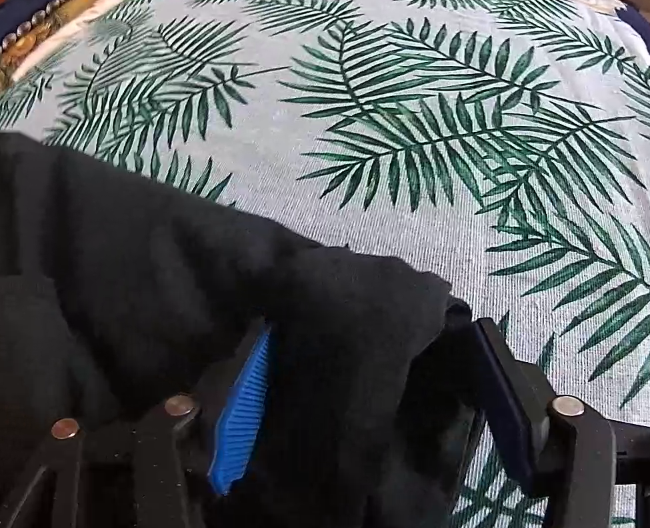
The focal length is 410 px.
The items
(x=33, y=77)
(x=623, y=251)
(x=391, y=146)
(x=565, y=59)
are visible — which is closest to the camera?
(x=623, y=251)

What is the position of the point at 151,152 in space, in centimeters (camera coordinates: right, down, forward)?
(-9.6, -5.8, 21.1)

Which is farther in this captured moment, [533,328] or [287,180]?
[287,180]

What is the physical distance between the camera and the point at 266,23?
0.280m

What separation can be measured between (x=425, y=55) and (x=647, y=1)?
202.5cm

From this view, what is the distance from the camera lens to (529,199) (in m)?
0.169

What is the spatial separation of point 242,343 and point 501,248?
0.356 ft

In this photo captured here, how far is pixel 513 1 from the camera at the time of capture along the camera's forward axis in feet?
0.923

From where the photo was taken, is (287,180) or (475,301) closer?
(475,301)

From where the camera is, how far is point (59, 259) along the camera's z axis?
0.139 meters

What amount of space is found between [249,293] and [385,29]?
226 millimetres

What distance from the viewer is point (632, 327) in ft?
0.432

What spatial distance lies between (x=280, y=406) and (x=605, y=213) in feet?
0.528

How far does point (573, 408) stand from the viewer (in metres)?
0.071

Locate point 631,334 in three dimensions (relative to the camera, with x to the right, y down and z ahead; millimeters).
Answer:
(117, 31, 130)

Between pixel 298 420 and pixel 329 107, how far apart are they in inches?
6.49

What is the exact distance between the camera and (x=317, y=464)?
103 millimetres

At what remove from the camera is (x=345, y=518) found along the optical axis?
9.6 centimetres

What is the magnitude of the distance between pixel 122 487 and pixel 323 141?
173 millimetres

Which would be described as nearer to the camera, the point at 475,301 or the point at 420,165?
the point at 475,301

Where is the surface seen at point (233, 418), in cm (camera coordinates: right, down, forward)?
(-2.0, 3.2, 8.3)

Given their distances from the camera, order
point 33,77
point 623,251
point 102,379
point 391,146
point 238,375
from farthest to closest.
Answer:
point 33,77
point 391,146
point 623,251
point 102,379
point 238,375

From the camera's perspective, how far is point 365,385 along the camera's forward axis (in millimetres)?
104
